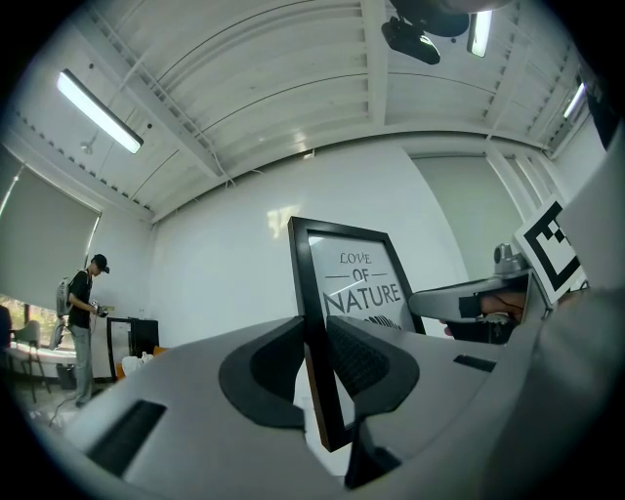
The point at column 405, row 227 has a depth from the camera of 1.1 meters.
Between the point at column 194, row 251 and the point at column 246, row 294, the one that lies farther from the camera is the point at column 194, row 251.
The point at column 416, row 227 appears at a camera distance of 1.0 meters.
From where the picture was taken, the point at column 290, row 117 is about 1.2 meters away.
